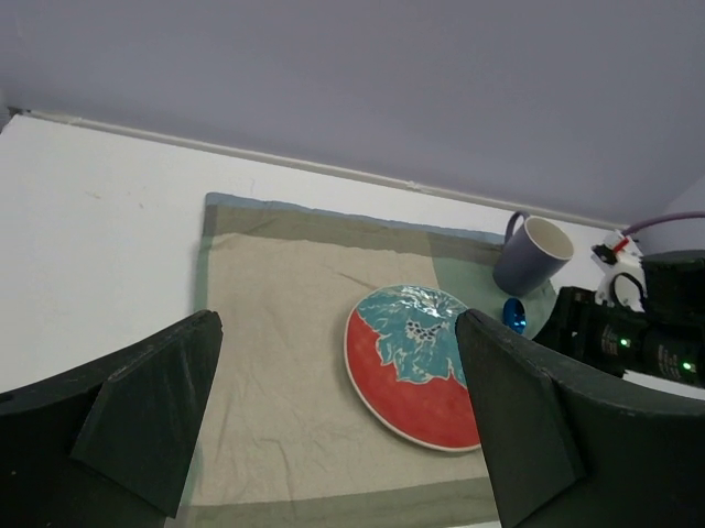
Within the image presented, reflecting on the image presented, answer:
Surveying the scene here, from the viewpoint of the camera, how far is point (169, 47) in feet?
1.833

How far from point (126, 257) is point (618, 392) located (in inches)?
20.00

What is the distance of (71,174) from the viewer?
535 mm

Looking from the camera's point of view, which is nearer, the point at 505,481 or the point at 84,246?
the point at 505,481

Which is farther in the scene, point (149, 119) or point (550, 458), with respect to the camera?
point (149, 119)

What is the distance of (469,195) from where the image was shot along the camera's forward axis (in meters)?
0.798

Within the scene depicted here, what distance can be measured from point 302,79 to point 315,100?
0.037 metres

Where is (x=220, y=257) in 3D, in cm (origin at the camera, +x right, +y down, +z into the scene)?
(-16.1, -1.5, 51.5)

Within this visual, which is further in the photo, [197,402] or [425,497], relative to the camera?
[425,497]

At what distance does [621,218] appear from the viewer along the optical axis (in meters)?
0.910

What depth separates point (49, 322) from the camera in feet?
1.340

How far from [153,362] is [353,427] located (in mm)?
359

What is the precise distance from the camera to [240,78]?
0.600m

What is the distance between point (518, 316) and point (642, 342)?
0.640 ft

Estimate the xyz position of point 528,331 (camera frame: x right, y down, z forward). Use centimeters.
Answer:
(24.2, 8.6, 60.2)

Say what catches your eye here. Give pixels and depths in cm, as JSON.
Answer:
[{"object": "plate", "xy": [413, 369], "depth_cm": 49.8}, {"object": "mug", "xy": [529, 255], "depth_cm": 59.0}]

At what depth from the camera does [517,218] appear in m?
0.739

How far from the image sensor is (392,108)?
2.161 feet
